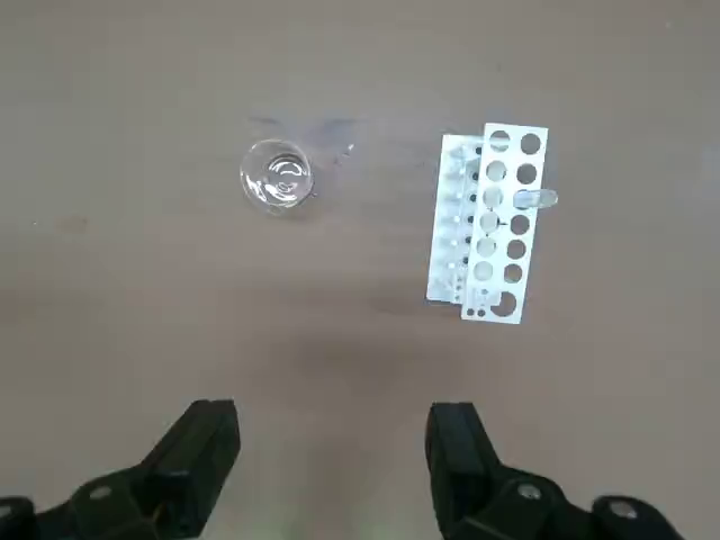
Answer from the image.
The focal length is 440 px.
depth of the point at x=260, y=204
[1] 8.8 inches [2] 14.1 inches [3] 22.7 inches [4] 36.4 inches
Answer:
3
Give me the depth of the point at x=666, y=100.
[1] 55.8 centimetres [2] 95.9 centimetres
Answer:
1
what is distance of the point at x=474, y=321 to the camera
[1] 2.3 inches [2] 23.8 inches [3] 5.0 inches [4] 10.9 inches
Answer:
2
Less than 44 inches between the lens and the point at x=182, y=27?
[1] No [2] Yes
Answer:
2
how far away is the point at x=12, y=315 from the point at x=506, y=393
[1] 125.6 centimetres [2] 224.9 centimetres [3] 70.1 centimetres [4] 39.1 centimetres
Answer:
3
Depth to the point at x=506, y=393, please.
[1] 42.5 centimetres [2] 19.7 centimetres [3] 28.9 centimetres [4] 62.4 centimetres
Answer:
4
